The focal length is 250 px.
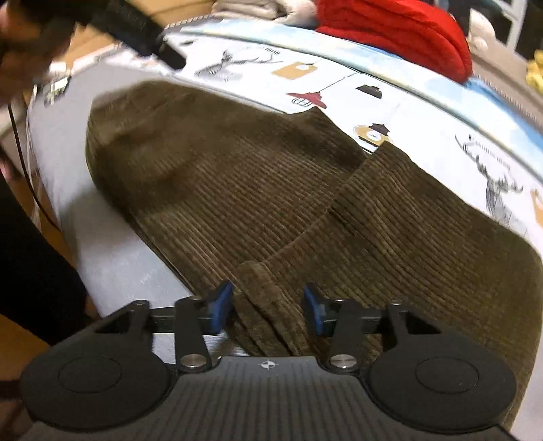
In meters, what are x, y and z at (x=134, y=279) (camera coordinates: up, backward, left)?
(-0.046, -0.202, 0.120)

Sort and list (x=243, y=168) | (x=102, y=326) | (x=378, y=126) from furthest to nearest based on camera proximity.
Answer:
1. (x=378, y=126)
2. (x=243, y=168)
3. (x=102, y=326)

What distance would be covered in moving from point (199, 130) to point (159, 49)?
0.157m

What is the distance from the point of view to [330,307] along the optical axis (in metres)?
0.097

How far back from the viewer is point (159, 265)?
21.0 centimetres

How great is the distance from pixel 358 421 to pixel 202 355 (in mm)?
42

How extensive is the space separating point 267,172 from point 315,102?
0.215 meters

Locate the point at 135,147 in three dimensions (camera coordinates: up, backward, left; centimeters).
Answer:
(10.1, -27.7, 16.8)

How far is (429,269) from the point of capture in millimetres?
179

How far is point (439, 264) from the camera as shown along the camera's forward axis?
0.585 ft

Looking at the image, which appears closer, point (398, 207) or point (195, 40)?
point (398, 207)

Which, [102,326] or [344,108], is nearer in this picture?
[102,326]

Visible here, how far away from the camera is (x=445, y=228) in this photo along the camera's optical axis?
0.628 feet

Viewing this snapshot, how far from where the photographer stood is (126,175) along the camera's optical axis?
0.252 metres

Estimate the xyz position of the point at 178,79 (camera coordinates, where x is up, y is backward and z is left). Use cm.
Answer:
(32.1, -45.6, 19.6)

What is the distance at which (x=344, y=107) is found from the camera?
1.277 feet

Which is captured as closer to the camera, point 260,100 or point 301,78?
point 260,100

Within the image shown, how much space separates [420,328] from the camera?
72mm

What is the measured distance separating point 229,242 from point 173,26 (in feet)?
3.937

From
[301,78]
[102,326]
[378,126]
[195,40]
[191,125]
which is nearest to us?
[102,326]

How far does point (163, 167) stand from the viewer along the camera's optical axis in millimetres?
263

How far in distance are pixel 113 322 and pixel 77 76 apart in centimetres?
95.9

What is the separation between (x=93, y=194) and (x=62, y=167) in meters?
0.127
